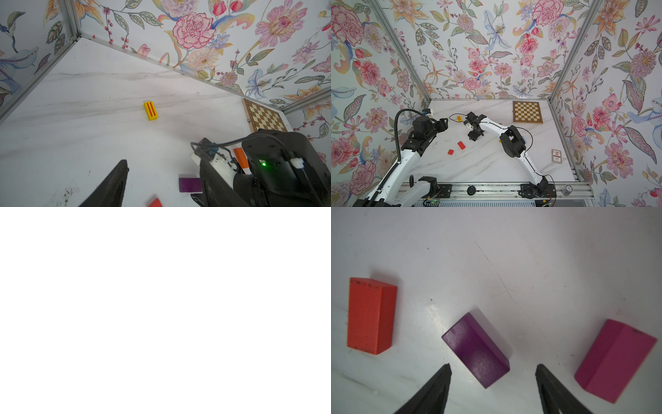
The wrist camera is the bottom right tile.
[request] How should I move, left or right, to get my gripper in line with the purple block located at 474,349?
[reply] left
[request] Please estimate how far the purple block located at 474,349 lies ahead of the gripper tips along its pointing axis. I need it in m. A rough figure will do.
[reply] 0.01
